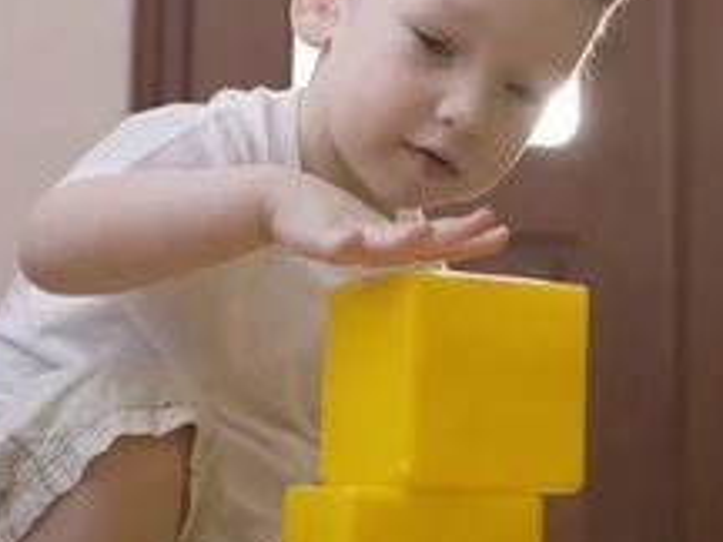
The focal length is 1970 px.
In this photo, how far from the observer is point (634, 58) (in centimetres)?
273

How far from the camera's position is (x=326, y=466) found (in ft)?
3.26

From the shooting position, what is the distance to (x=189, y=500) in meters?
1.20

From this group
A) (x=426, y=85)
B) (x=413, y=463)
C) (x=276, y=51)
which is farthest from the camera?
(x=276, y=51)

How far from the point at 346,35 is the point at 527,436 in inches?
14.0

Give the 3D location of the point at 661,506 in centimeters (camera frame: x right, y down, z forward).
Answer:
(40, 32, 264)

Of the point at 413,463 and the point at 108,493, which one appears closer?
the point at 413,463

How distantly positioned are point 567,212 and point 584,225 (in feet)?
0.10

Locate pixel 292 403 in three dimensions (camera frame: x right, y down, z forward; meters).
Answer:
(-0.05, 0.09, 1.34)

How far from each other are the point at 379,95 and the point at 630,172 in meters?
1.59

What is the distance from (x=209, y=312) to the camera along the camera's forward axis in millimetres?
1271

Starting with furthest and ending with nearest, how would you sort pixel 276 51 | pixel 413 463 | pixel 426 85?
pixel 276 51
pixel 426 85
pixel 413 463

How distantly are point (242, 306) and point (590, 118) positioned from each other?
1516 millimetres

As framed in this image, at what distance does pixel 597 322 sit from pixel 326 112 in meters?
1.52

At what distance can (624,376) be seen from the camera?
2.67 m

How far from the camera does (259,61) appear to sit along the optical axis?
2.78 metres

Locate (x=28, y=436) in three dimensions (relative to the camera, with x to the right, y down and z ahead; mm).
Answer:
(-197, 98, 1184)

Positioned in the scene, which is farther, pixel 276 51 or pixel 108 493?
pixel 276 51

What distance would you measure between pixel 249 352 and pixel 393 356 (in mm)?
383

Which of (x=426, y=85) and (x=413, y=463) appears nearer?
(x=413, y=463)

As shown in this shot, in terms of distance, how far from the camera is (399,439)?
91cm

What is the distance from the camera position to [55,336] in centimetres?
132

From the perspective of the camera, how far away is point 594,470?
2677 mm
